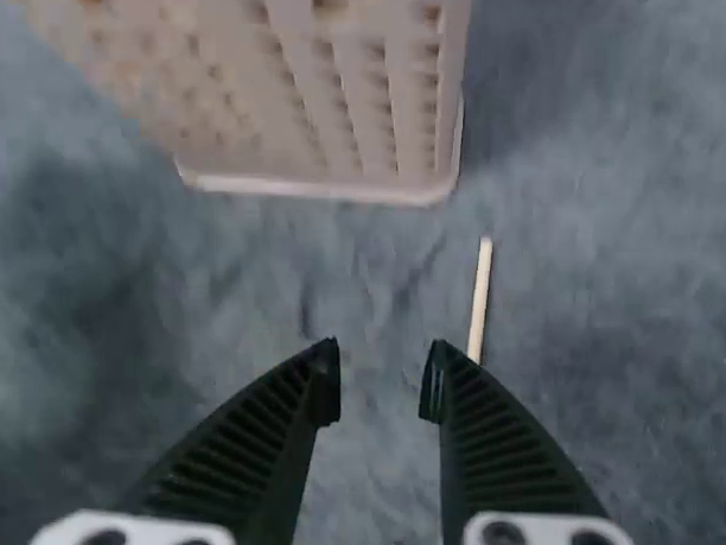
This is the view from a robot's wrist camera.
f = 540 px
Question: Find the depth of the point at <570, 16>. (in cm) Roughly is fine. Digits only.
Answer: 29

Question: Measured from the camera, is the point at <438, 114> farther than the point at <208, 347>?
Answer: No.

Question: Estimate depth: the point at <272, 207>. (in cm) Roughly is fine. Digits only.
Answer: 28

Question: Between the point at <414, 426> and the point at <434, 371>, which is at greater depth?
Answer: point at <414, 426>

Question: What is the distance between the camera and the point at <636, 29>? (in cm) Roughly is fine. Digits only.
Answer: 28

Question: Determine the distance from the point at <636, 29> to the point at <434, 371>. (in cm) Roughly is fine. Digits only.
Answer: 25

